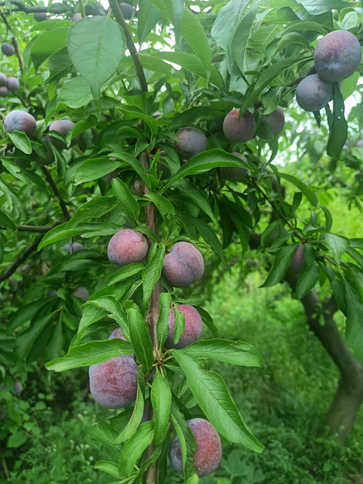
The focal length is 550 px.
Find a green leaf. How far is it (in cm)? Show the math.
Position in the image: (216, 403)
Edge pixels: (174, 349), (255, 451)
Apparent span = sqrt((255 - 174)**2 + (451 - 349)**2) = 130 px
Actual span ~ 9.1 cm
Distance = focal length * actual span / apparent span = 550 * 9.1 / 130 = 38.5 cm
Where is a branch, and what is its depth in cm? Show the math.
Position in the image: (152, 319)
Edge pixels: (142, 152), (152, 481)
Apparent span = sqrt((152 - 142)**2 + (481 - 152)**2) = 329 px
Actual span ~ 27.9 cm
Distance = focal length * actual span / apparent span = 550 * 27.9 / 329 = 46.6 cm
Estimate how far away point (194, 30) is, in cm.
47.4
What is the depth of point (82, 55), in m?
0.41
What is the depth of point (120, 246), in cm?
49.0
